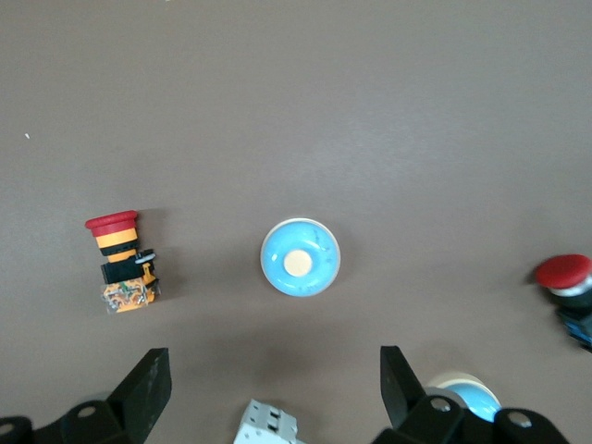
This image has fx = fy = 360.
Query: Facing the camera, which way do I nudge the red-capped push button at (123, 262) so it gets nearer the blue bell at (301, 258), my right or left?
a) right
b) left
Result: b)
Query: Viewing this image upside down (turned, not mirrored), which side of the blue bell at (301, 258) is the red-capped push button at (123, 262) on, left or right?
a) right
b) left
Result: a)
